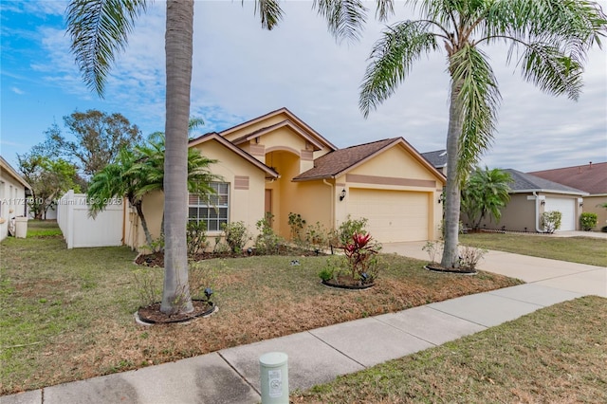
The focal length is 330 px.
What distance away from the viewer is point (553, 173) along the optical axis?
32125 mm

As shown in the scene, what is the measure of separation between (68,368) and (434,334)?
4.55 metres

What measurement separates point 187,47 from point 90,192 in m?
6.60

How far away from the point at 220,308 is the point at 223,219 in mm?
6817

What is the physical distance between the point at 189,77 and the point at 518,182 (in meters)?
24.6

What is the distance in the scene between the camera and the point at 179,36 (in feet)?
16.2

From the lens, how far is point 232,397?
10.2 feet

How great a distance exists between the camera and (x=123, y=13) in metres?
6.19

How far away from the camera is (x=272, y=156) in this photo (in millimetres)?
17609

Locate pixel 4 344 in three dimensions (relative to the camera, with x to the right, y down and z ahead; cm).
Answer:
(-366, 174, 404)

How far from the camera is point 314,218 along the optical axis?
14.8 metres

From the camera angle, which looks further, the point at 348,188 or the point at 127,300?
the point at 348,188

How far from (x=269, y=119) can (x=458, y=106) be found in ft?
36.0

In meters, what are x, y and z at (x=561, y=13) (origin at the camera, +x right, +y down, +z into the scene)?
(5.35, -3.91, 6.88)

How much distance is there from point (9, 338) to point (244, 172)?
8740 millimetres

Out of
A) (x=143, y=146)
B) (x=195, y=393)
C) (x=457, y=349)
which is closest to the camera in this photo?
(x=195, y=393)

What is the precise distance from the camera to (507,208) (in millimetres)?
22938

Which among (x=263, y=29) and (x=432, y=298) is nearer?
(x=432, y=298)

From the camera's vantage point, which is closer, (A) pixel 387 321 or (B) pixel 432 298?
(A) pixel 387 321

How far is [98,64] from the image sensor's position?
659 centimetres

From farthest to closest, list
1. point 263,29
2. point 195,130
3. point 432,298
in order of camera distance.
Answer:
point 195,130
point 263,29
point 432,298

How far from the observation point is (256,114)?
17656mm

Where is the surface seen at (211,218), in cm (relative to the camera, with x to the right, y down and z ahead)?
(-329, 59, 1176)
